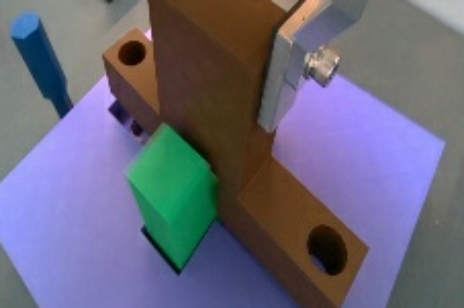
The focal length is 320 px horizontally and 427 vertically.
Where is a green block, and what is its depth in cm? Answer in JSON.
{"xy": [172, 196], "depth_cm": 15.3}
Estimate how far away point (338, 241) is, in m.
0.169
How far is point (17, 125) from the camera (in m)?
0.320
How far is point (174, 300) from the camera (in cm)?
18.4
